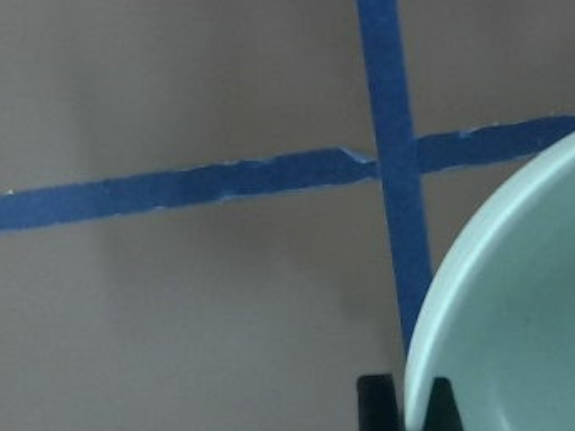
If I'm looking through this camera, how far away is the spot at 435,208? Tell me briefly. The spot at 435,208 sits 19.6 cm from the camera.
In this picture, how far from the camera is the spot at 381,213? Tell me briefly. The depth of the spot at 381,213 is 19.6 cm.
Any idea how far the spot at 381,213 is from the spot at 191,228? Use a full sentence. Measured point to point, the spot at 381,213 and the spot at 191,228 are 4.8 cm apart.
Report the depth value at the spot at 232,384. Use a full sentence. The range from the camera to the spot at 232,384 is 20.6 cm.
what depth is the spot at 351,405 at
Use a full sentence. From where the picture was taken, the spot at 351,405 is about 20.7 cm away.
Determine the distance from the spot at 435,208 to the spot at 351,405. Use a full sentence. In the real scene, the spot at 435,208 and the spot at 351,405 are separated by 5.6 cm, point to point.
